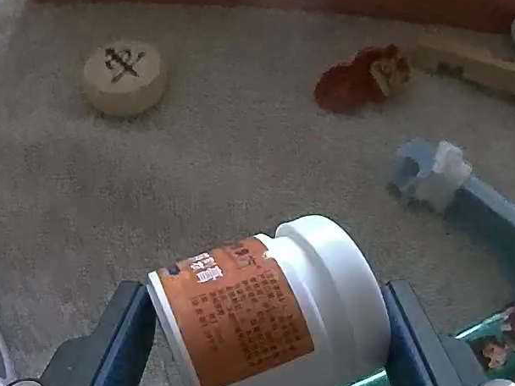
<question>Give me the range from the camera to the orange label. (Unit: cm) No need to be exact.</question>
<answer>~9 centimetres.</answer>
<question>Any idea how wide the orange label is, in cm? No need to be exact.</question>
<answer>~2 centimetres.</answer>
